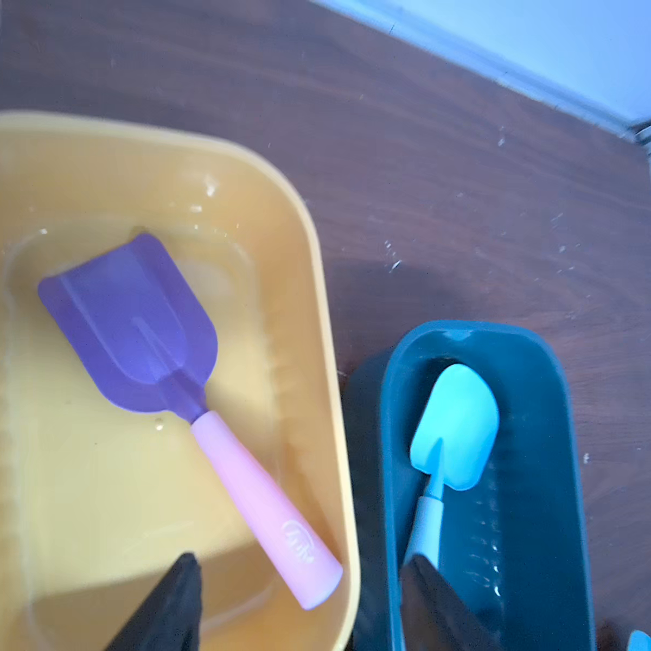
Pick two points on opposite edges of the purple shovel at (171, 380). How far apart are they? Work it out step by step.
Physical span: about 19.1 cm
Edges: (93, 259), (318, 605)
Apparent span = sqrt((318 - 93)^2 + (605 - 259)^2) = 413 px
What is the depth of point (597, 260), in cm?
43.9
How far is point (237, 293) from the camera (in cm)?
23.7
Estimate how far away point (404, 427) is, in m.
0.277
